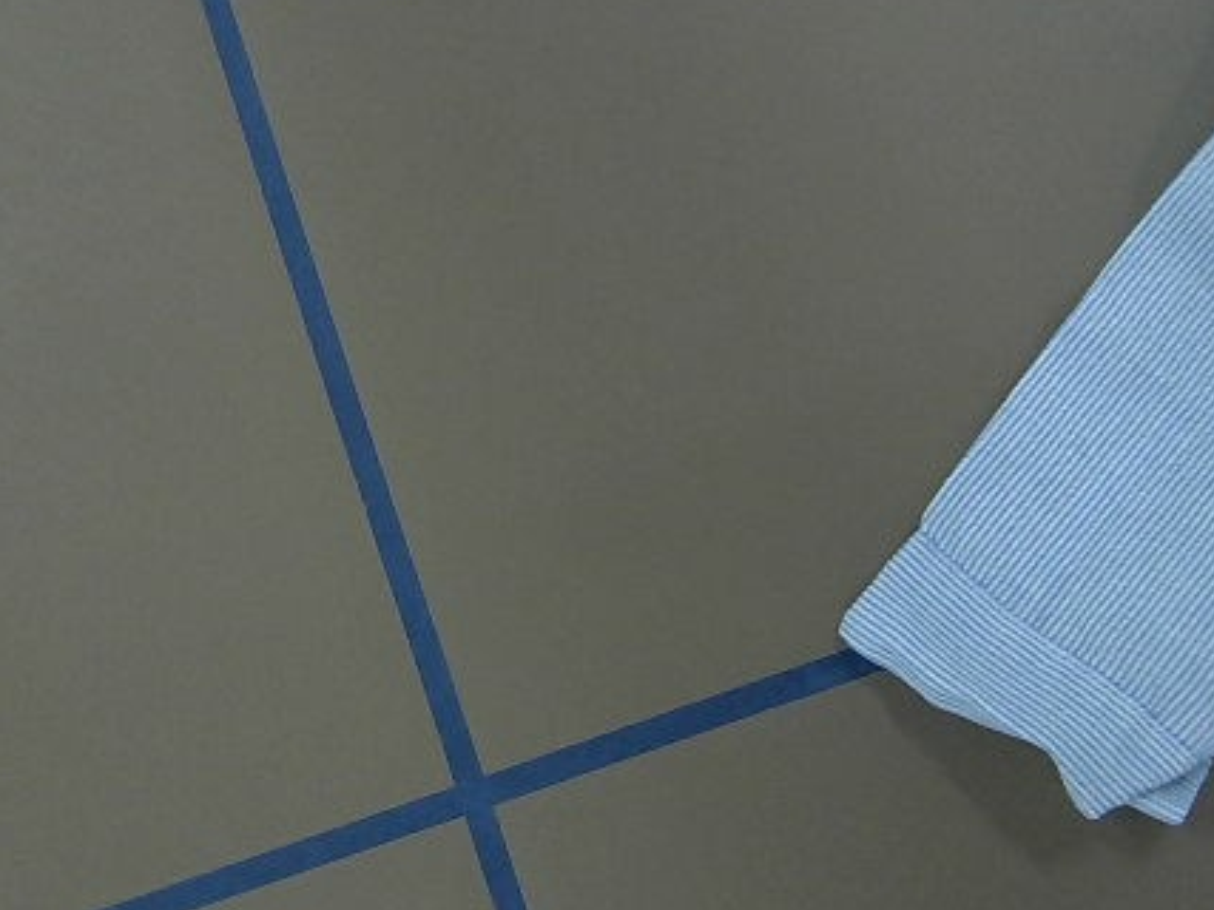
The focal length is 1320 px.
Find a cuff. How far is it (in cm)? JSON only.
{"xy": [931, 627], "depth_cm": 41.8}
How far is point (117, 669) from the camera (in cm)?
45.1
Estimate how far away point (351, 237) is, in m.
0.463
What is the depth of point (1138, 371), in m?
0.424
